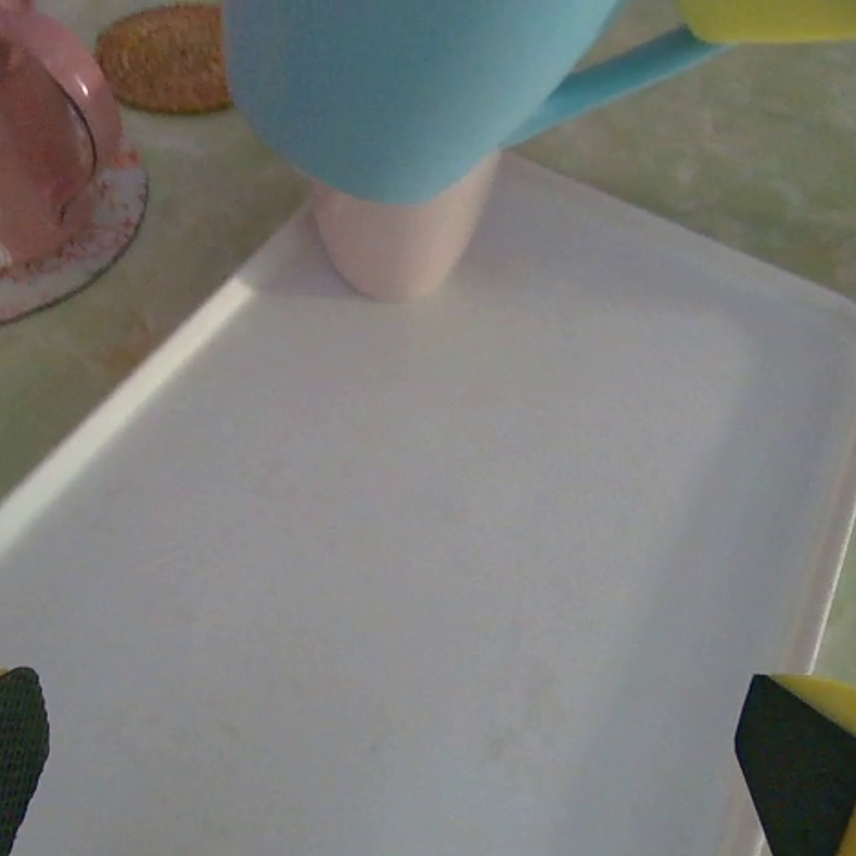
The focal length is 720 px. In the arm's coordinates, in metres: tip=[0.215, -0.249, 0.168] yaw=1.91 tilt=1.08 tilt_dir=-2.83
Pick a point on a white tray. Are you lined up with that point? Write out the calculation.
White tray: pixel (414, 589)
Going straight down, the gripper lands at: (368, 796)
Gap right in the picture ≈ 0.015 m
Gap up in the picture ≈ 0.069 m
Picture right, in the arm's axes = (cos(yaw), sin(yaw)) = (cos(1.91), sin(1.91)) = (-0.333, 0.943)
Picture up, in the arm's axes = (-sin(yaw), cos(yaw)) = (-0.943, -0.333)
Move = gap right * picture right + gap up * picture up = 0.015 * (-0.333, 0.943) + 0.069 * (-0.943, -0.333) = (-0.070, -0.009) m
Target = tip + move = (0.215, -0.249) + (-0.070, -0.009) = (0.145, -0.258) m
Length of the move = sqrt((-0.070)^2 + (-0.009)^2) = 0.071 m
Lined up (within 0.02 m)? 0.071 >= 0.02, so no
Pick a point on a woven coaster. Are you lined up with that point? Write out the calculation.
Woven coaster: pixel (158, 55)
Going straight down, the gripper lands at: (368, 796)
Gap right in the picture ≈ -0.134 m
Gap up in the picture ≈ 0.388 m
Picture right, in the arm's axes = (cos(yaw), sin(yaw)) = (cos(1.91), sin(1.91)) = (-0.333, 0.943)
Picture up, in the arm's axes = (-sin(yaw), cos(yaw)) = (-0.943, -0.333)
Move = gap right * picture right + gap up * picture up = -0.134 * (-0.333, 0.943) + 0.388 * (-0.943, -0.333) = (-0.321, -0.256) m
Target = tip + move = (0.215, -0.249) + (-0.321, -0.256) = (-0.106, -0.505) m
Length of the move = sqrt((-0.321)^2 + (-0.256)^2) = 0.411 m
Lined up (within 0.02 m)? 0.411 >= 0.02, so no
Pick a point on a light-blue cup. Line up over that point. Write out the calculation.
Light-blue cup: pixel (383, 96)
Going straight down, the gripper lands at: (368, 796)
Gap right in the picture ≈ -0.003 m
Gap up in the picture ≈ 0.105 m
Picture right, in the arm's axes = (cos(yaw), sin(yaw)) = (cos(1.91), sin(1.91)) = (-0.333, 0.943)
Picture up, in the arm's axes = (-sin(yaw), cos(yaw)) = (-0.943, -0.333)
Move = gap right * picture right + gap up * picture up = -0.003 * (-0.333, 0.943) + 0.105 * (-0.943, -0.333) = (-0.098, -0.038) m
Target = tip + move = (0.215, -0.249) + (-0.098, -0.038) = (0.117, -0.287) m
Length of the move = sqrt((-0.098)^2 + (-0.038)^2) = 0.105 m
Lined up already (within 0.02 m)? 0.105 >= 0.02, so no
